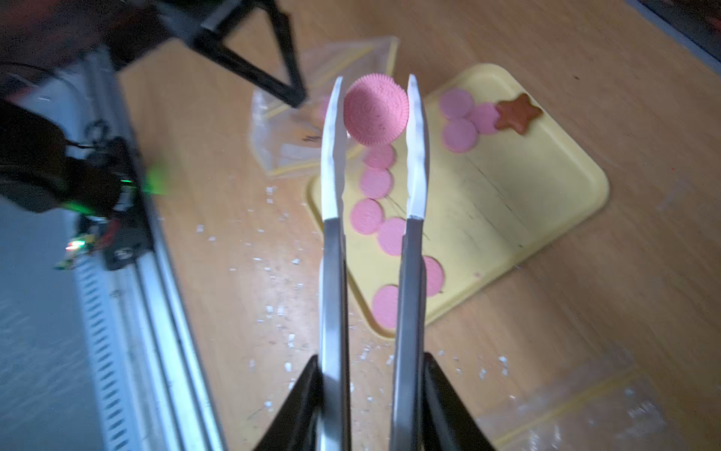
[INFO] side shift to align with the round pink cookie at x=459, y=132: 118 millimetres right
[INFO] the yellow tray at x=509, y=193 L/R of the fingertips: Right
[INFO] the round pink cookie at x=459, y=132 along-axis distance ahead of gripper: 277 millimetres
[INFO] the yellow tray at x=509, y=193 depth value: 298 millimetres
